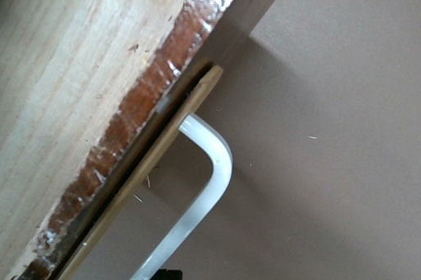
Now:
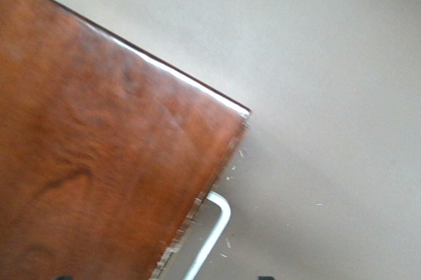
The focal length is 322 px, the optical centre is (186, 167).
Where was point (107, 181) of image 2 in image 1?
out of view
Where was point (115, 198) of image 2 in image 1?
out of view
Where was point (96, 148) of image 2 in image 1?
out of view
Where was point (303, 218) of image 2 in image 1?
[279, 157]
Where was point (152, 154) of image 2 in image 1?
out of view
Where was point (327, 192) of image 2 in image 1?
[328, 117]
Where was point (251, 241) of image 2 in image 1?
[185, 182]
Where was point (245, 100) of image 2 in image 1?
out of view
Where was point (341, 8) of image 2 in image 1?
out of view
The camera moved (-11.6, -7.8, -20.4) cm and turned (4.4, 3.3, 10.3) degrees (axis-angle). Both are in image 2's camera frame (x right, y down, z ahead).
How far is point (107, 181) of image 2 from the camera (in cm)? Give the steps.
In image 1: out of view, so can't triangulate
Depth ≈ 28.5 cm
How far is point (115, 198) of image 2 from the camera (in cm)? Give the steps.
In image 1: out of view, so can't triangulate
Depth ≈ 28.7 cm
